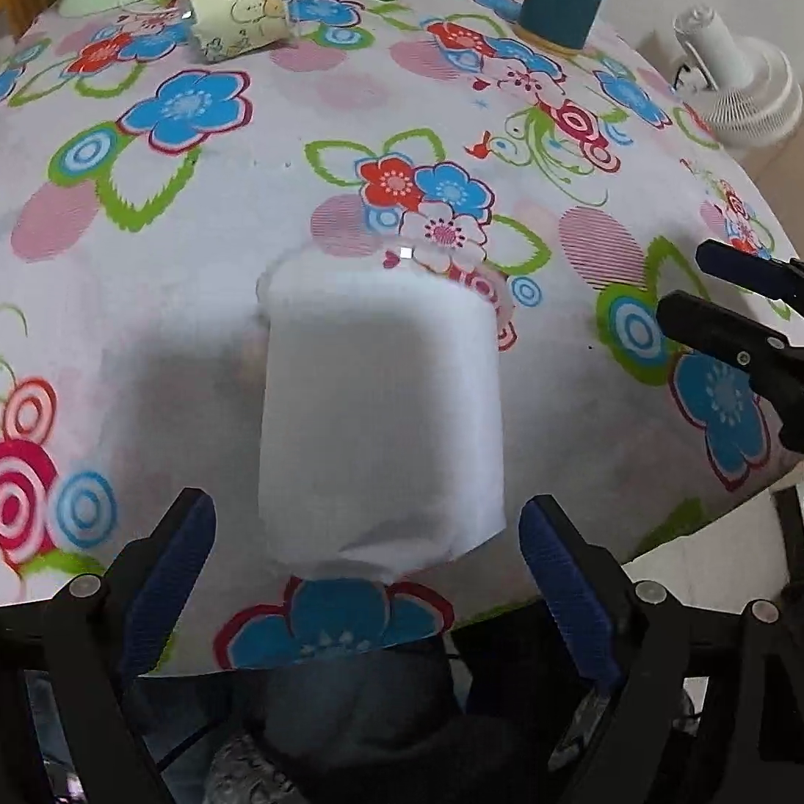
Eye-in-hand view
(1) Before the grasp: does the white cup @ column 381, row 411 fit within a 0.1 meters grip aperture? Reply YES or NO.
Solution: YES
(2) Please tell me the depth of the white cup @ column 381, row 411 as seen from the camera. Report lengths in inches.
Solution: Approximately 6.2 inches.
